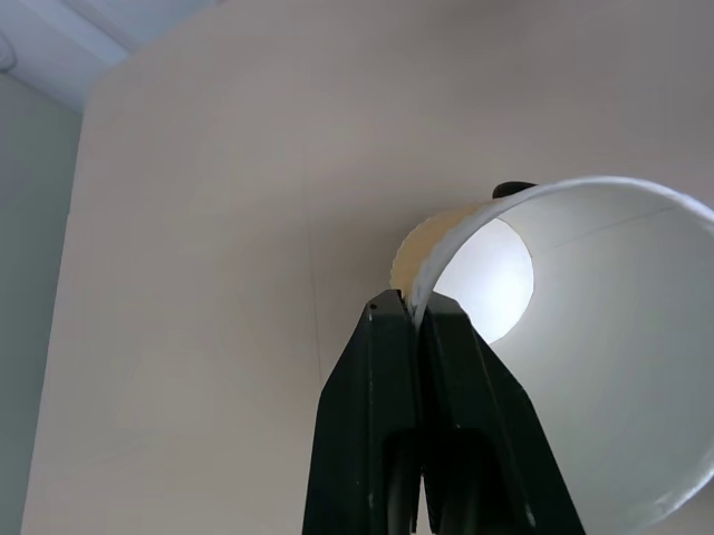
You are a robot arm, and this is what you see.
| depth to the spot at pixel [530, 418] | 6.2 centimeters. |
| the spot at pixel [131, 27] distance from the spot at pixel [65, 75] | 16.1 centimeters. |
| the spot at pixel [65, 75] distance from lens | 74.3 centimeters. |
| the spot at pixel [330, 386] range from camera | 6.7 centimeters. |
